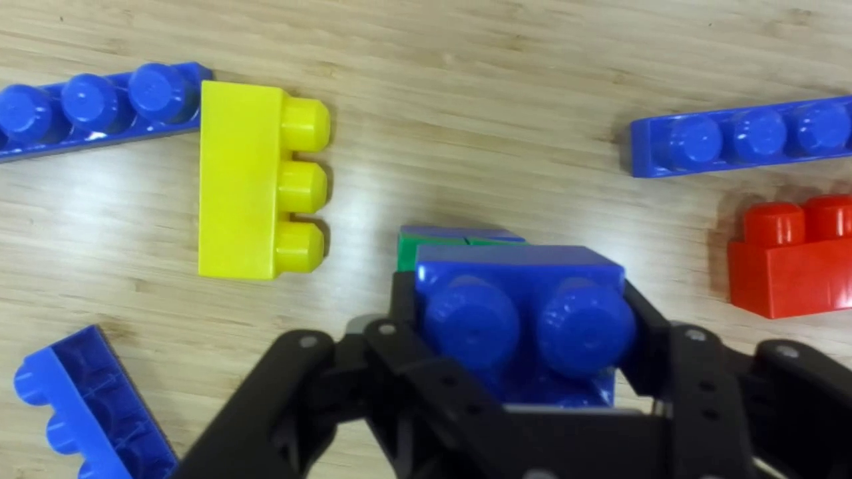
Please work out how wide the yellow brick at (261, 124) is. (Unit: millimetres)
About 61mm, judging by the image.
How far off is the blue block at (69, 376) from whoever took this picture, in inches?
Looks like 10.1in.
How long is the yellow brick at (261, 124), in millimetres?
About 96mm.
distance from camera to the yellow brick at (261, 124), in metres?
The yellow brick at (261, 124) sits about 0.240m away.
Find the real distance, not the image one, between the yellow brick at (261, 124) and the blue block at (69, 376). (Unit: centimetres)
It comes to 16.8cm.
